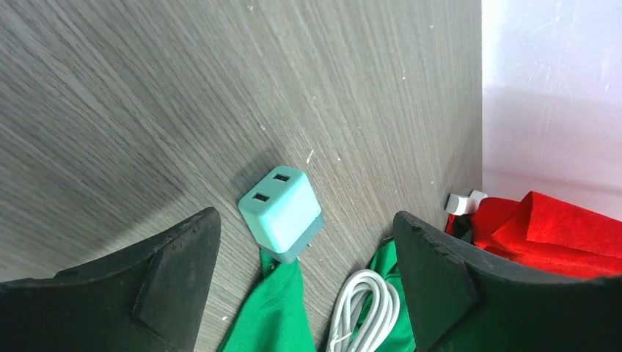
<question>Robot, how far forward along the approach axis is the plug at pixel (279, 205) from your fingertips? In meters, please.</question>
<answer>The plug at pixel (279, 205): 0.018 m.</answer>
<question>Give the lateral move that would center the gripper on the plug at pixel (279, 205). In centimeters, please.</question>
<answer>1.5 cm to the left or so.</answer>
